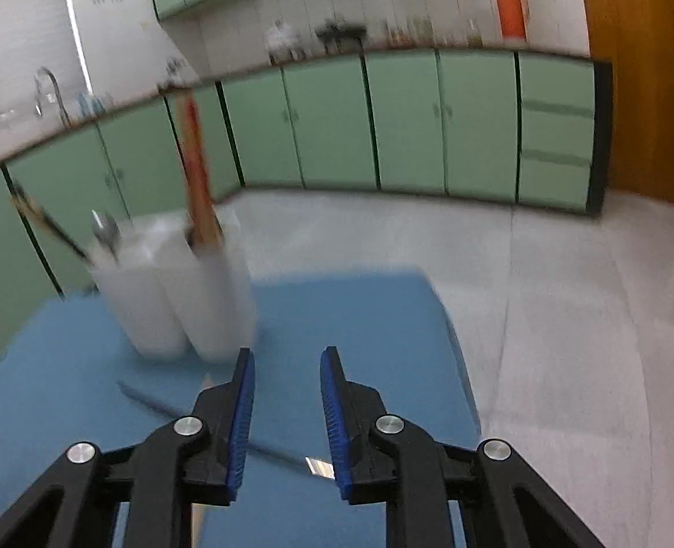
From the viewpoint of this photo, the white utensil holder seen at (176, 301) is 28.8 centimetres away.
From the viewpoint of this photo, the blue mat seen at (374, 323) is 35.6 centimetres away.
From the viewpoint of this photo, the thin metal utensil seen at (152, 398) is 29.0 centimetres away.
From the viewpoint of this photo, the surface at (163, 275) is 26.9 centimetres away.
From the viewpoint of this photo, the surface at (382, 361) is 31.3 centimetres away.
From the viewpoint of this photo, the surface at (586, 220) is 145.8 centimetres away.
